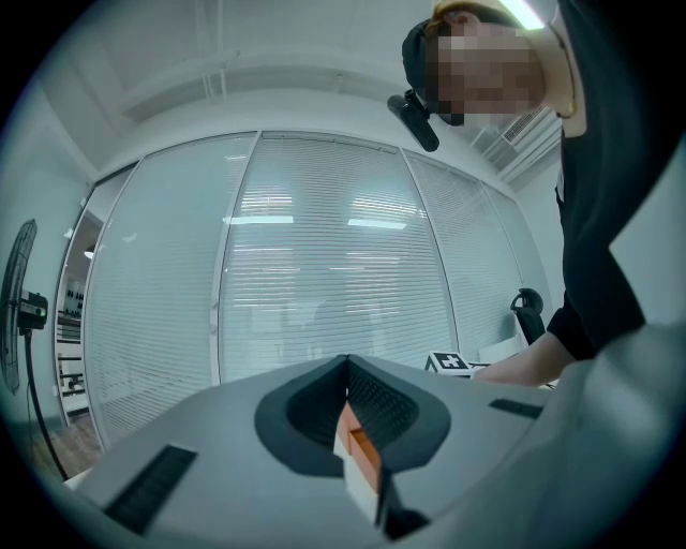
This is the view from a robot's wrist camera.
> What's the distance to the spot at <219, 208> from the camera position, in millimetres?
649 mm
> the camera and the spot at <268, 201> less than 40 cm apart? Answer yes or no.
no
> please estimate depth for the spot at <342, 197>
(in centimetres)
83.6 cm
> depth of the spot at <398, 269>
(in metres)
0.783 m
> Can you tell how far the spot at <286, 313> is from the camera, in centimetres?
61.4 cm
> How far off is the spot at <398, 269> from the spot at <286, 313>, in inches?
21.9 in
